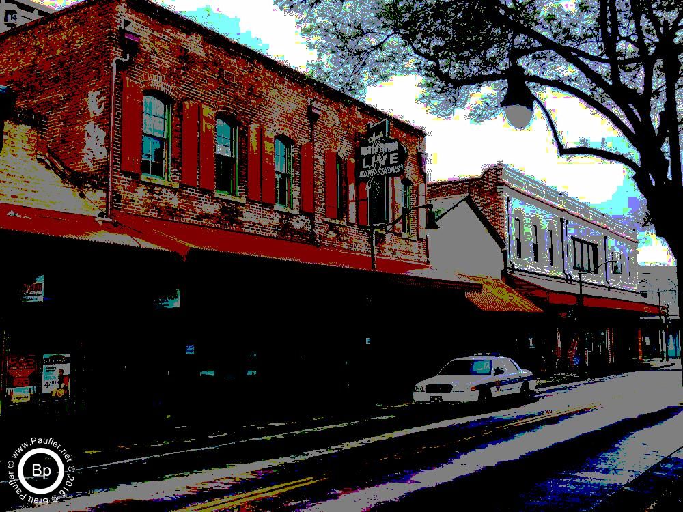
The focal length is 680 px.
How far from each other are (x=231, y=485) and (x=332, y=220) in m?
13.7

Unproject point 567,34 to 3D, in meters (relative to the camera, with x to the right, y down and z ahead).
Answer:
(4.03, -3.95, 12.08)

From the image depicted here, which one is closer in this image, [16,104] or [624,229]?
[16,104]

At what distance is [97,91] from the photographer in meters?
15.6

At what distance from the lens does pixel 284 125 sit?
805 inches

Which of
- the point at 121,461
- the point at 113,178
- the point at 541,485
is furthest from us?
the point at 113,178

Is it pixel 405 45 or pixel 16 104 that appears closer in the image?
pixel 405 45

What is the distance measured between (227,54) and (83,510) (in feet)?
45.5

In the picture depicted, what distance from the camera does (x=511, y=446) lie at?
12.4m

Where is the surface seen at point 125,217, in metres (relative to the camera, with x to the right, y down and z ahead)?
(-4.84, -0.86, 15.16)

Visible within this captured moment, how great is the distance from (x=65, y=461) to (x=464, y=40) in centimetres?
952

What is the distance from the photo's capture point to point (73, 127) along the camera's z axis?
15898 millimetres

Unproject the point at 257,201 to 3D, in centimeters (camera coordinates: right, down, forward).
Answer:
(-234, -154, 1898)

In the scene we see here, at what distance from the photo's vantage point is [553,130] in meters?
9.47

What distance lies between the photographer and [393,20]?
1190 centimetres

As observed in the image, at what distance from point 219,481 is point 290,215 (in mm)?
11769

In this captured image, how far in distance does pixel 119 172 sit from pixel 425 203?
48.1 ft

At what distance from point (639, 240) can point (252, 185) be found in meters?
47.1

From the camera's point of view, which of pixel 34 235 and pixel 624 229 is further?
pixel 624 229

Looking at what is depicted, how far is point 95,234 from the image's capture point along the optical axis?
42.6 ft

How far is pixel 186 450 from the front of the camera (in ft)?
40.2

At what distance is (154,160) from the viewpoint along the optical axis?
16.6m

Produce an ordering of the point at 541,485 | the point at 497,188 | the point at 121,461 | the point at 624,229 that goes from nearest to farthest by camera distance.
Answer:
the point at 541,485
the point at 121,461
the point at 497,188
the point at 624,229
